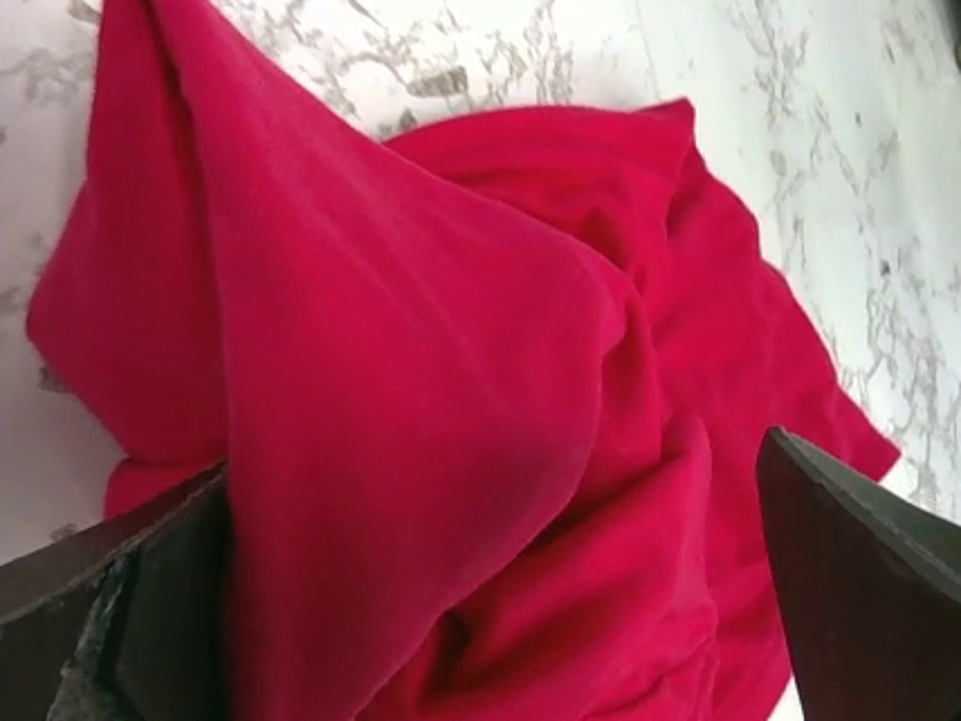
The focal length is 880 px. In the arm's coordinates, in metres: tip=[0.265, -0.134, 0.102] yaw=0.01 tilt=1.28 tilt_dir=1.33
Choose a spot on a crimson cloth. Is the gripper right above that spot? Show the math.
Crimson cloth: at (519, 582)
Going straight down, the gripper lands at: (519, 454)
Gap right in the picture ≈ 0.029 m
Gap up in the picture ≈ -0.019 m
Picture right, in the arm's axes = (cos(yaw), sin(yaw)) = (cos(0.01), sin(0.01)) = (1.000, 0.010)
Picture up, in the arm's axes = (-sin(yaw), cos(yaw)) = (-0.010, 1.000)
Move = gap right × picture right + gap up × picture up = 0.029 × (1.000, 0.010) + (-0.019) × (-0.010, 1.000) = (0.029, -0.019) m
Goal = tip + move = (0.265, -0.134) + (0.029, -0.019) = (0.294, -0.153) m
Length of the move = √(0.029² + (-0.019)²) = 0.035 m
Lined up (within 0.02 m)? 0.035 ≥ 0.02, so no
